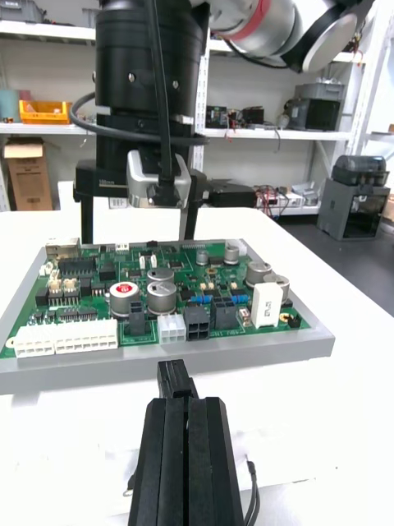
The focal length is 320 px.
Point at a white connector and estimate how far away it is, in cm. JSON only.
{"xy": [170, 327], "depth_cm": 17.8}
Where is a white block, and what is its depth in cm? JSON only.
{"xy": [267, 302], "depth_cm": 18.7}
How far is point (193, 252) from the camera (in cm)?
30.0
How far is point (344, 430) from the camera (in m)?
0.305
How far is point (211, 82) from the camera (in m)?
2.646
